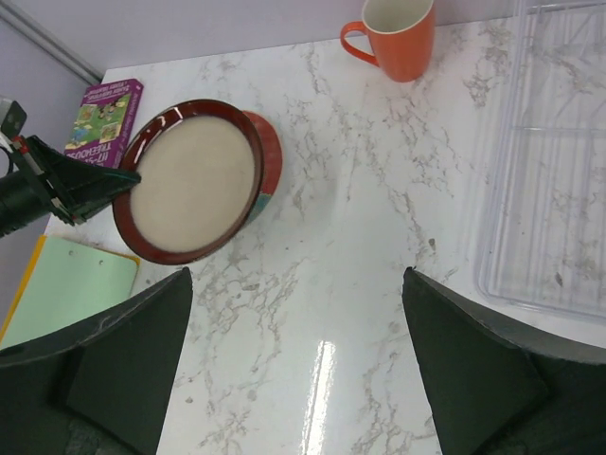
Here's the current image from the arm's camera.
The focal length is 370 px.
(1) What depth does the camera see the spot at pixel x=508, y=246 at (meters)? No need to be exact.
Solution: Around 0.40 m
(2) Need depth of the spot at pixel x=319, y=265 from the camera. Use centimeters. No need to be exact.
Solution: Around 48 cm
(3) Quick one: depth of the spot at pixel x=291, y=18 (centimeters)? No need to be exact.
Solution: Around 56 cm
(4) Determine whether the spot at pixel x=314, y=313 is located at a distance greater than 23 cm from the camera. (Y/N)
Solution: Y
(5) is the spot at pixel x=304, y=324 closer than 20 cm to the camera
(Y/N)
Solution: N
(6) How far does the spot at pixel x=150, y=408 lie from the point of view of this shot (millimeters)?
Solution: Around 108 mm
